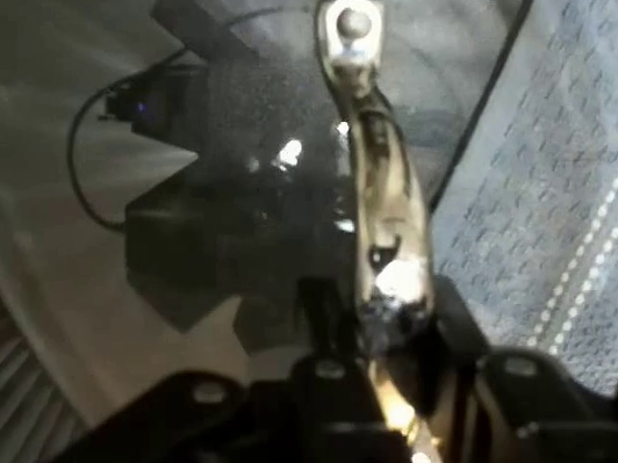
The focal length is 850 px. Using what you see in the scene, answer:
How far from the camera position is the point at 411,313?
0.16 meters

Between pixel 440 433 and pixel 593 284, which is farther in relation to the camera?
pixel 593 284

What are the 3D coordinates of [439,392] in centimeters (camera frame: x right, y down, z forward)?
(2.3, 2.8, 15.1)

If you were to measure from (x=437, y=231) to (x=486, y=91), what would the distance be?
0.05 meters

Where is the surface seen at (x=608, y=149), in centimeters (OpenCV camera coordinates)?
(10.7, -3.0, 32.1)

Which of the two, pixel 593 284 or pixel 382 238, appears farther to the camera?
pixel 593 284

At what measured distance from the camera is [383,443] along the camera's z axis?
103 mm

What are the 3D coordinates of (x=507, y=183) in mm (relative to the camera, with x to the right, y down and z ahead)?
(71, -17, 320)

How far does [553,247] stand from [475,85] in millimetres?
68

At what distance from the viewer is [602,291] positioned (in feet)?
1.10

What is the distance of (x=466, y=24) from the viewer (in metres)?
0.31

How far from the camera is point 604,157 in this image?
321mm

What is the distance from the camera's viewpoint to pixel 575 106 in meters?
0.32

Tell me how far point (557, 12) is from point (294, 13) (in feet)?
0.30

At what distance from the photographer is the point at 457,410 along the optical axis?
143 millimetres

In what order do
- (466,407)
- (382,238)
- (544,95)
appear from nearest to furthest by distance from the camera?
(466,407) → (382,238) → (544,95)

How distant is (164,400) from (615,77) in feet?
0.81

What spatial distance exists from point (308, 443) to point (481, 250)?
0.23m

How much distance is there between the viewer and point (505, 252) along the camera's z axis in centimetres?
32.7

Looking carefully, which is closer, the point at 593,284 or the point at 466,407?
the point at 466,407

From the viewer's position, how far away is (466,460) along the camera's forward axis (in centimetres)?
14.1

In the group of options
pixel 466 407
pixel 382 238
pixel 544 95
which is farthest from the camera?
pixel 544 95

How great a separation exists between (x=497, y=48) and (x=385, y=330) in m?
0.18
